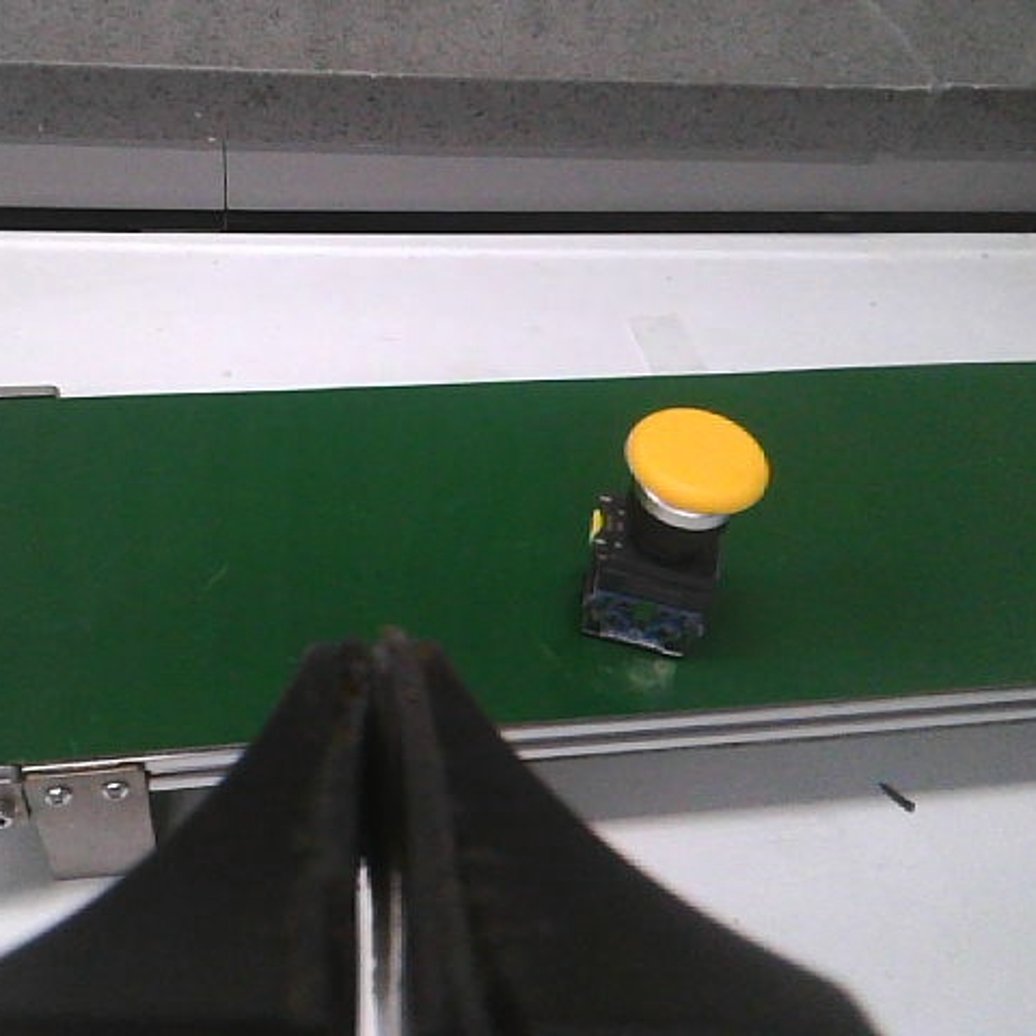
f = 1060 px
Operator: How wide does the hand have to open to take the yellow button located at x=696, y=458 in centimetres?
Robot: approx. 3.9cm
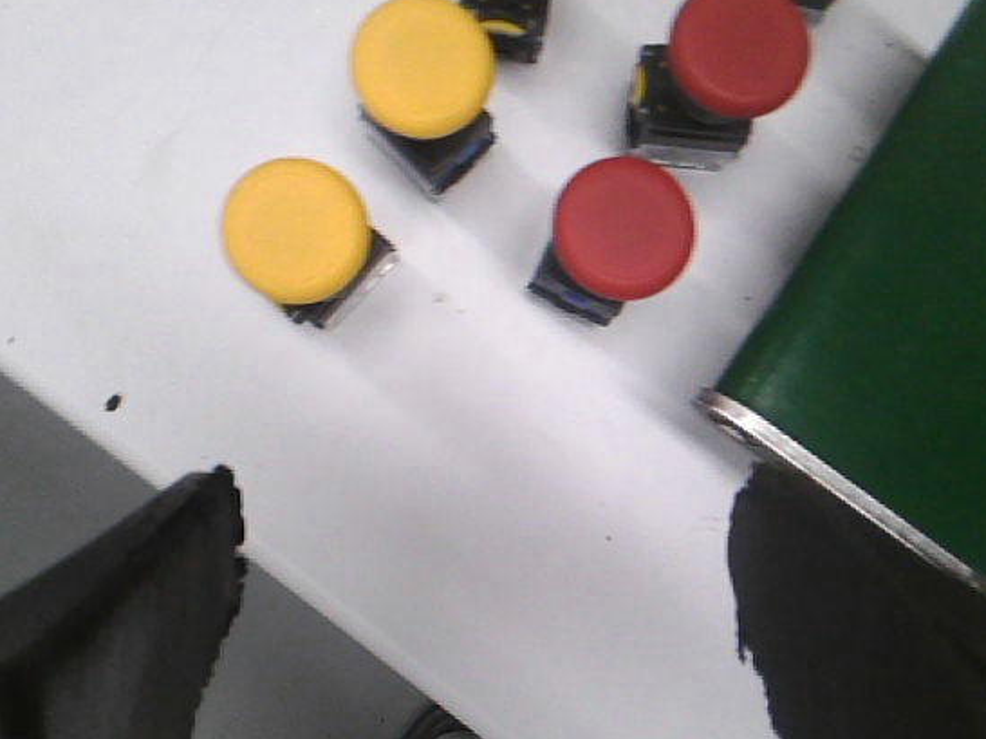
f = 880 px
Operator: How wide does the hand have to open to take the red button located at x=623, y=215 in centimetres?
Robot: approx. 3.8cm
